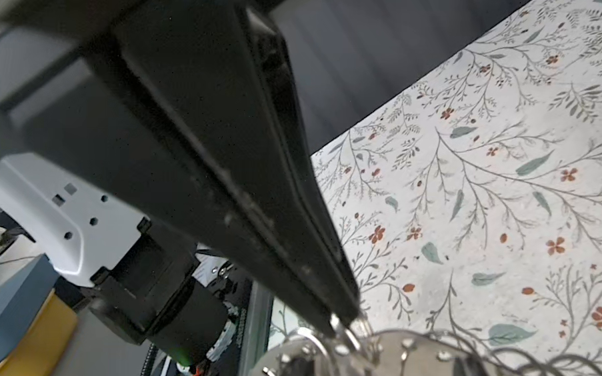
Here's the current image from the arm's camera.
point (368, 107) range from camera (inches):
27.6
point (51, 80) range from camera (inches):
3.5
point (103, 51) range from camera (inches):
3.6
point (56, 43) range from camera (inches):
3.5
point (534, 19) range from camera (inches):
19.7
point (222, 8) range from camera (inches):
3.3
